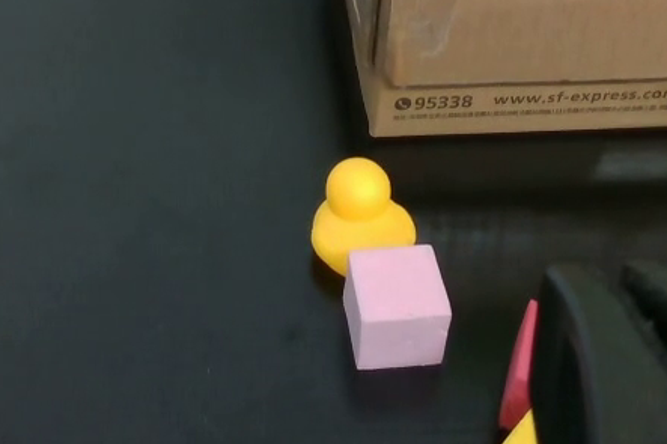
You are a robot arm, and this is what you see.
width of the pink cube at column 395, row 294, in inches?
Probably around 1.7 inches.
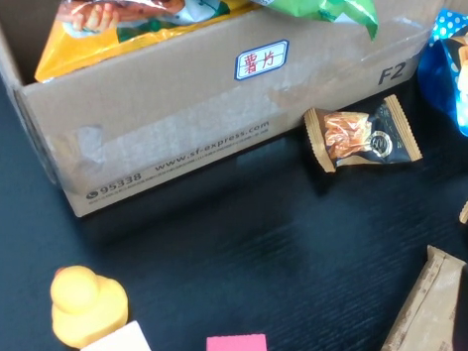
width of the yellow duck, in inches?
Probably around 1.8 inches.
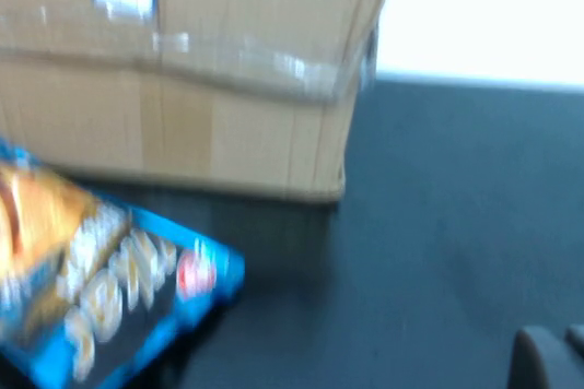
width of the blue chip bag, in inches?
Probably around 3.3 inches.
